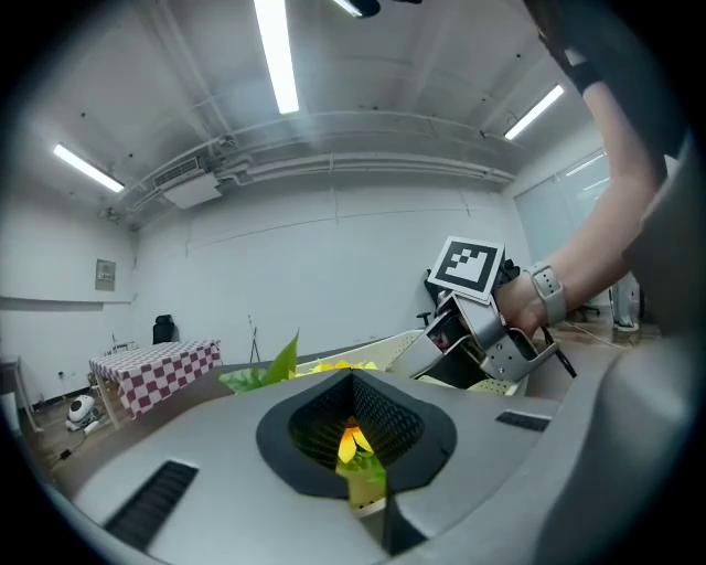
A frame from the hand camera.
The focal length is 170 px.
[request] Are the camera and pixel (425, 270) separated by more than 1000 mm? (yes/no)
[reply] yes
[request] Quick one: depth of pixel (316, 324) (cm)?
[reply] 218.5 cm
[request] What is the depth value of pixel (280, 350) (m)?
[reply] 2.099 m
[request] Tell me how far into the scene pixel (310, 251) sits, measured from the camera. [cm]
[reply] 224.7 cm
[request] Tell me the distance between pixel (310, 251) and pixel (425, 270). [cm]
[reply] 170.9 cm
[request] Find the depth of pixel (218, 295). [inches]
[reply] 80.9 in
